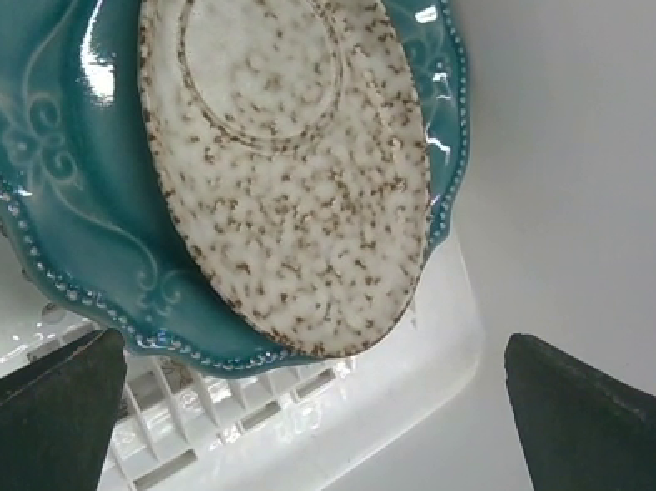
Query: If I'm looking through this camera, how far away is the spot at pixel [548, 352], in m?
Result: 0.127 meters
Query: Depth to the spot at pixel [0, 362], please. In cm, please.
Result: 25.0 centimeters
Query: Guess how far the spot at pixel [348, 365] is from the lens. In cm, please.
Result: 32.6 centimeters
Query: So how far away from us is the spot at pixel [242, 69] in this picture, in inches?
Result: 9.3 inches
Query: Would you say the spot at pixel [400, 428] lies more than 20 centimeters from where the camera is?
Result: yes
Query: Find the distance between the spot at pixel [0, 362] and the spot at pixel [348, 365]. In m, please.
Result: 0.158 meters
